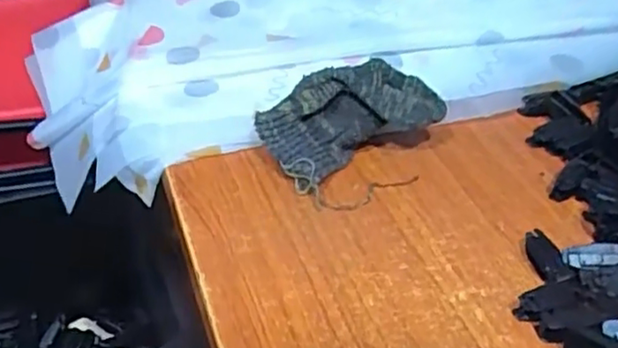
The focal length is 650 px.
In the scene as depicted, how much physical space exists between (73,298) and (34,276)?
0.224 feet

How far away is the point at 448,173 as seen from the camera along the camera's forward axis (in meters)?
0.563

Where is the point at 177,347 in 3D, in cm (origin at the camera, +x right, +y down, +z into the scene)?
(-11.9, 15.7, 59.2)

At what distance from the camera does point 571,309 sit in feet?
1.402

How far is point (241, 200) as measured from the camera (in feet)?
1.655

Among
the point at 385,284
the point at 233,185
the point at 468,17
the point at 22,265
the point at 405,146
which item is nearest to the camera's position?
the point at 385,284

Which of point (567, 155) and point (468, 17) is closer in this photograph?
point (567, 155)

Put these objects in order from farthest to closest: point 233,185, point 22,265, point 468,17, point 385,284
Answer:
point 22,265 → point 468,17 → point 233,185 → point 385,284

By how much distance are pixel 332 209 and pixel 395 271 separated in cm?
7.4

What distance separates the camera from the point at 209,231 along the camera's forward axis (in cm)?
48.3

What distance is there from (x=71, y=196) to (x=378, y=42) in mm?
328

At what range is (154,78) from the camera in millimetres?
602

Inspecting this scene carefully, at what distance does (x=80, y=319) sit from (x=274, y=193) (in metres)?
0.642

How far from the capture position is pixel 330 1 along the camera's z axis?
66.6 centimetres

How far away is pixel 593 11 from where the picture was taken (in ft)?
2.124

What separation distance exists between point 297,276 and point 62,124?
32.1cm

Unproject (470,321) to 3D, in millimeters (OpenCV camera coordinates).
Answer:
(106, 98, 432)

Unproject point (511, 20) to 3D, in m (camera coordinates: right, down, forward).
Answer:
(0.198, -0.150, 0.640)

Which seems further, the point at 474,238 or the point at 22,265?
the point at 22,265

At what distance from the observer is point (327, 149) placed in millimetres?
530

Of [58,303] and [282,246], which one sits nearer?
[282,246]

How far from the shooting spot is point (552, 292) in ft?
1.428

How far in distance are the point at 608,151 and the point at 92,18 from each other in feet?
1.731
